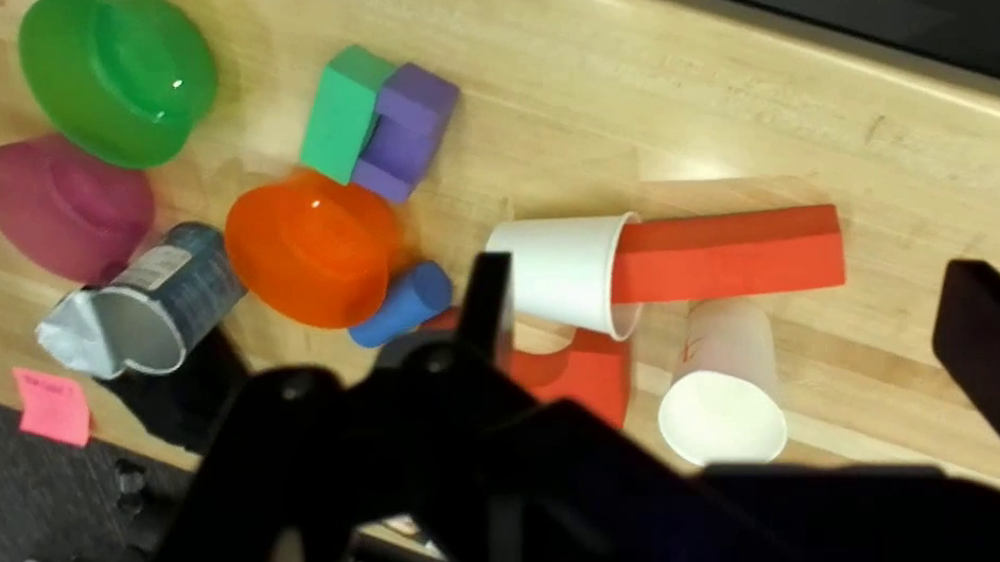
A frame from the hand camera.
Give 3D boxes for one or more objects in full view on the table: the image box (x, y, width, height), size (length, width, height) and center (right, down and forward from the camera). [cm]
purple block: [375, 64, 85, 76], [4.2, 2.1, 4.0], [-4.7, -11.3, 47.6] cm
green block: [300, 46, 97, 139], [7.7, 3.8, 3.9], [-9.3, -10.8, 50.0] cm
purple block: [351, 116, 91, 88], [4.5, 4.1, 4.0], [-6.3, -8.4, 50.6] cm
orange bowl: [225, 170, 176, 159], [12.4, 11.4, 4.6], [-12.8, -3.1, 57.0] cm

